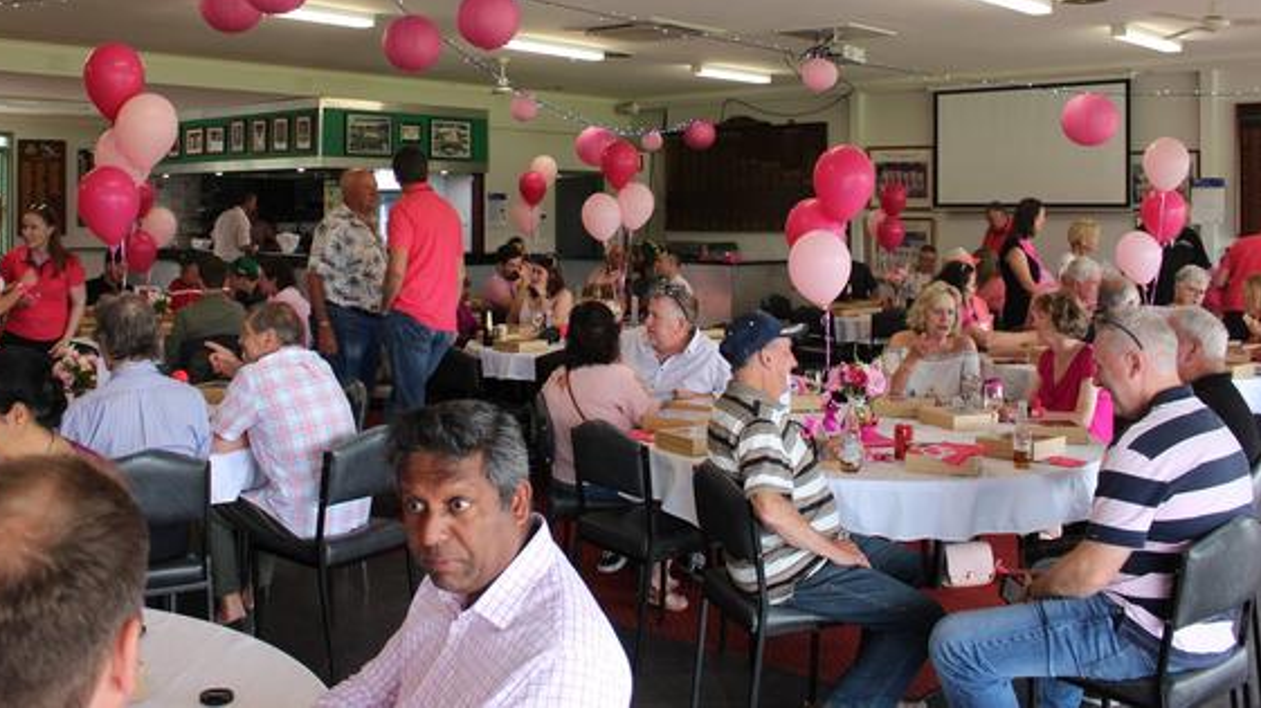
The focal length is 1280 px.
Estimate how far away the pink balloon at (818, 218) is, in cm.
693.9
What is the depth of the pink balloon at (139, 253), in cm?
937.1
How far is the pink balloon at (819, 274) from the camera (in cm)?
571.1
